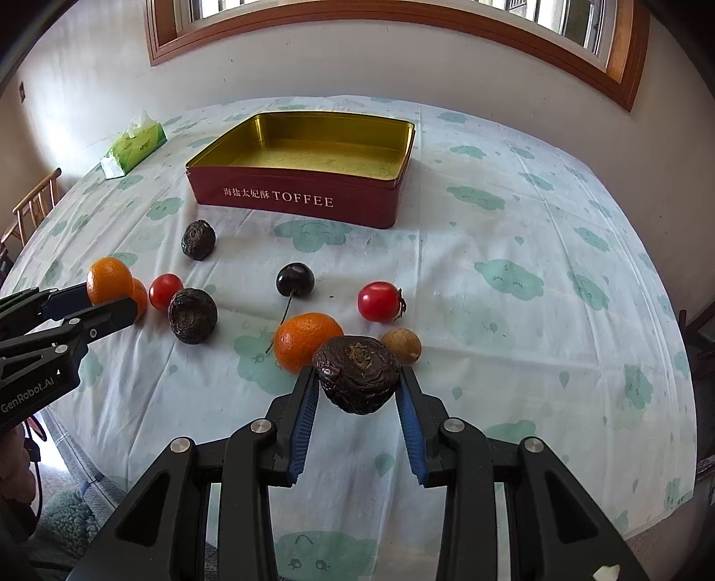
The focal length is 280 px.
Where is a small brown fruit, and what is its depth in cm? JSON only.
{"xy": [401, 345], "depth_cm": 16.1}
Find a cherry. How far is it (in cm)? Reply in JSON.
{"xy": [295, 279], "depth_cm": 18.8}
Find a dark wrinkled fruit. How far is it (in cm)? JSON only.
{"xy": [356, 373], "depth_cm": 10.6}
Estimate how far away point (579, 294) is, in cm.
21.3
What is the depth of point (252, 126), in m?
0.326
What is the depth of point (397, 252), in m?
0.229
